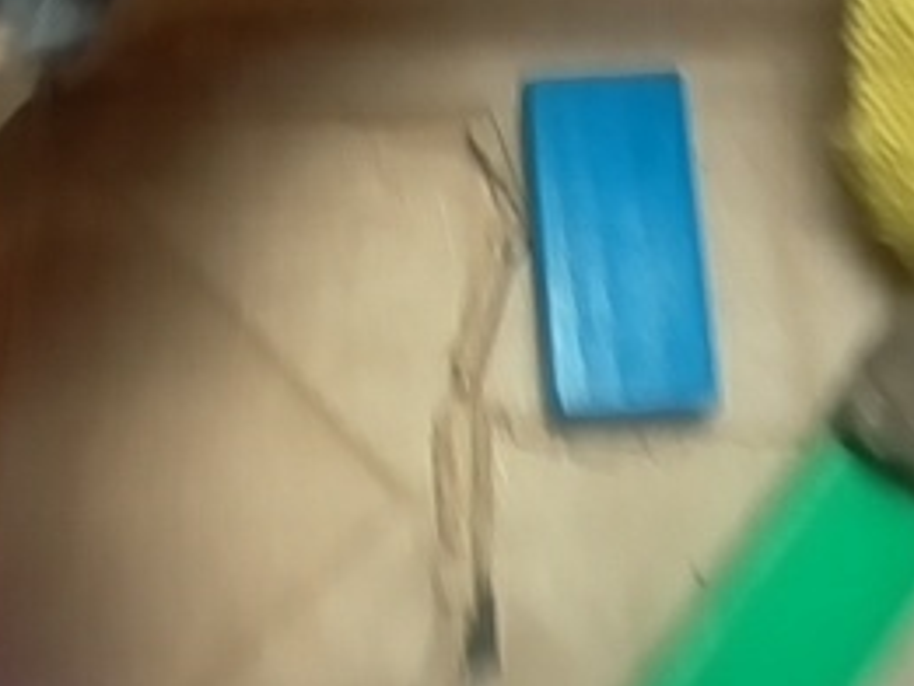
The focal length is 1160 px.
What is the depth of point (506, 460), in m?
0.208
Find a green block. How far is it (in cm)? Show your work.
Location: (800, 617)
Endpoints: (714, 582), (856, 685)
Span in pixels = sqrt((856 - 714)**2 + (685 - 582)**2) = 175 px
Physical span ~ 2.8 cm
Depth = focal length * physical span / span in pixels = 1160 * 2.8 / 175 = 18.6 cm
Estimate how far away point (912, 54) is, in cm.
17.4
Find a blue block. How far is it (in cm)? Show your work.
Location: (628, 355)
Endpoints: (603, 80), (634, 418)
Span in pixels = sqrt((634 - 603)**2 + (418 - 80)**2) = 339 px
Physical span ~ 6.2 cm
Depth = focal length * physical span / span in pixels = 1160 * 6.2 / 339 = 21.2 cm
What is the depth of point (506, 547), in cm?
20.6
